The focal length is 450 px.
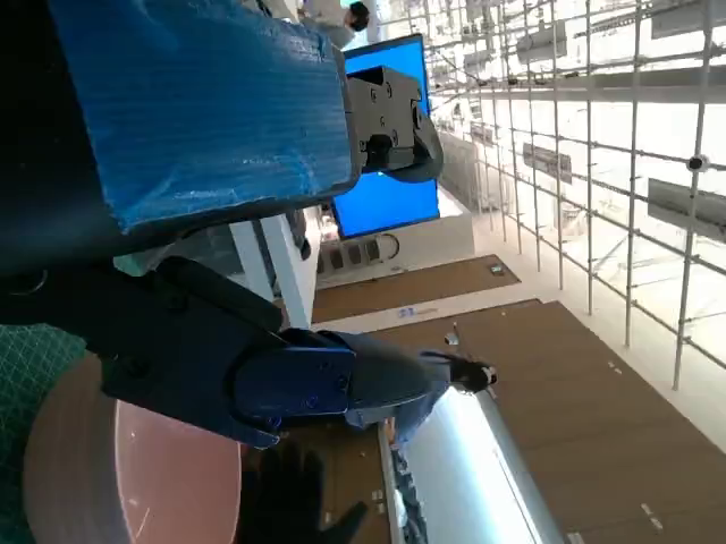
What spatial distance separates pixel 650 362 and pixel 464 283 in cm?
174.1

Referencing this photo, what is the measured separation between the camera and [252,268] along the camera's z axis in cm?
120.8

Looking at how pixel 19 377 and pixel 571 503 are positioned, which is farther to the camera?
pixel 571 503

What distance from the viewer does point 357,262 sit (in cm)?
494.6

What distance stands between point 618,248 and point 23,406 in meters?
3.895

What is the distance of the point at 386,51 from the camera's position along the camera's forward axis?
1.197m

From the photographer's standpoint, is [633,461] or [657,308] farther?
[657,308]

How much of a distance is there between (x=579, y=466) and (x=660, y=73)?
235.8 cm

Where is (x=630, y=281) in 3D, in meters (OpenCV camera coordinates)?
(2.046, 0.052, 3.366)

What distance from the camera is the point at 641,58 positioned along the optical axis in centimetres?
280.4

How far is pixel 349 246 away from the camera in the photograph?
494.5 centimetres

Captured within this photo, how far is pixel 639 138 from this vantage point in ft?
9.878

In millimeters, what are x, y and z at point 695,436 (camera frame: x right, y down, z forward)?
(1725, 838, 2274)

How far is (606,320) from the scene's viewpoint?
11.471 ft

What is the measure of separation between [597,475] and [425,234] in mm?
3110

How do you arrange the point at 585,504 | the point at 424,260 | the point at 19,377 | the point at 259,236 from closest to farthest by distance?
the point at 19,377 → the point at 259,236 → the point at 585,504 → the point at 424,260

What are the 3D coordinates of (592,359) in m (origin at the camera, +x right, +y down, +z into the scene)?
(1.551, 0.572, 2.970)

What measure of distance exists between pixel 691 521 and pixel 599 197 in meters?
2.428

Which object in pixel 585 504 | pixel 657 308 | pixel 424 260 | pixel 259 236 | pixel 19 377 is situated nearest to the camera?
pixel 19 377

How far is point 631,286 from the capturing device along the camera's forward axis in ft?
11.027

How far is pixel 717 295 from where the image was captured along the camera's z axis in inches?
110.22

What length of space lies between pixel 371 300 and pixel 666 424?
101.48 inches

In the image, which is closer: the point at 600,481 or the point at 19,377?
the point at 19,377
